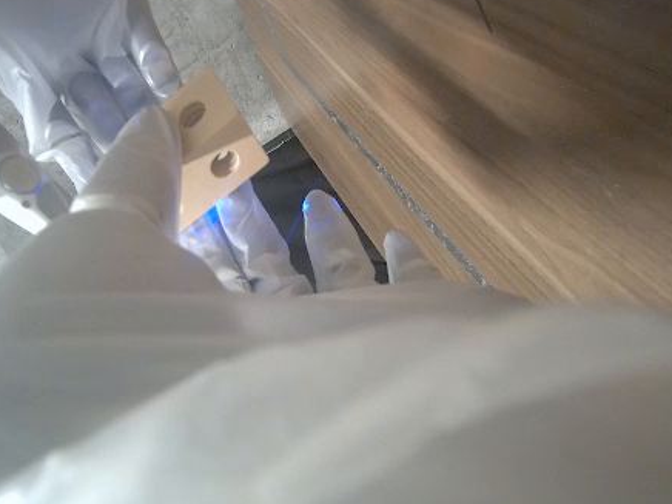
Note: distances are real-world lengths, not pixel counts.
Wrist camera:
As the crow flies, pixel 313,168 to pixel 666,68 is 66.1 centimeters.
Measured in 3D, the distance from the wooden block seen at 207,144 to pixel 651,241 is 17.0 centimeters.
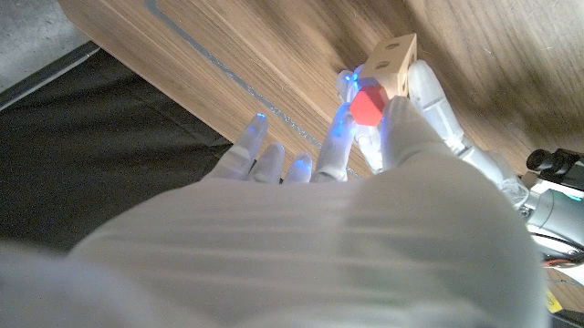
As the crow flies, pixel 299,141 to pixel 286,76 is 15.7 centimeters.
Measured in 3D, the distance from pixel 464,127 to pixel 183,48 is 49.6 centimeters.
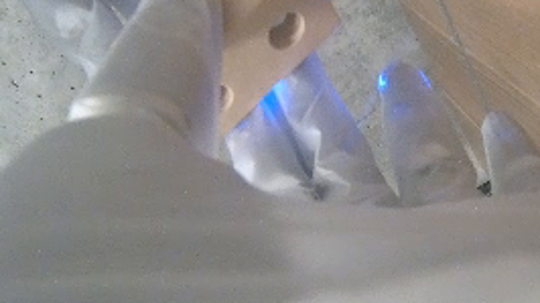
As the crow flies, pixel 496,98 to the block seen at 264,9 is 38.0 centimeters.
Measured in 3D, the distance from pixel 488,23 to pixel 55,62 is 57.2 centimeters.
